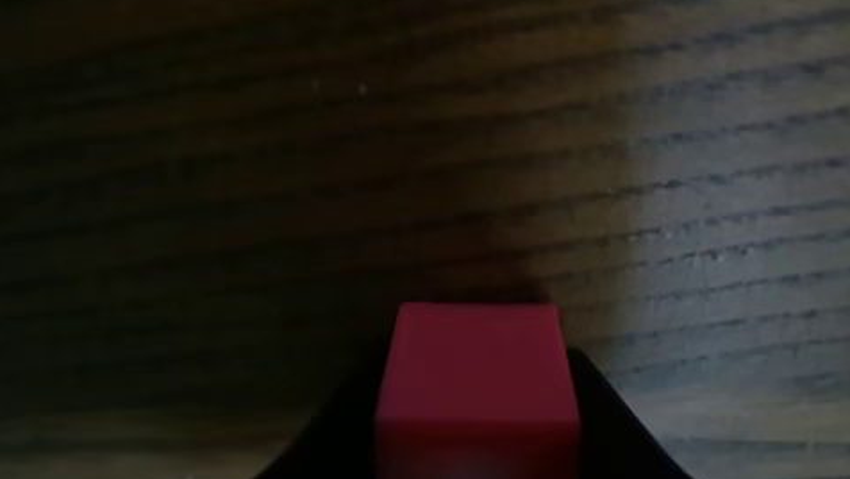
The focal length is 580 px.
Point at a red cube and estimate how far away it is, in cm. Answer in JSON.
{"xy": [475, 415], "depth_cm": 7.2}
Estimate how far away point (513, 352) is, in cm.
8.3
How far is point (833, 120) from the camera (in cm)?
9.1
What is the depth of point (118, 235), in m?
0.089
